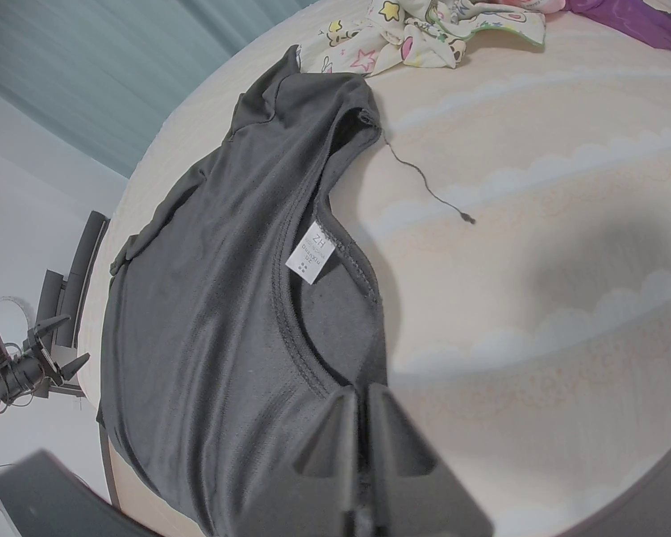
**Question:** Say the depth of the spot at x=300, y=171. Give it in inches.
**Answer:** Approximately 6.0 inches.

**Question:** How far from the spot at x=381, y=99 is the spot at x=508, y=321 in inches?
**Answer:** They're about 7.1 inches apart.

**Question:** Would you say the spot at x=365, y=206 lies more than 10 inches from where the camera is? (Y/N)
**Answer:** N

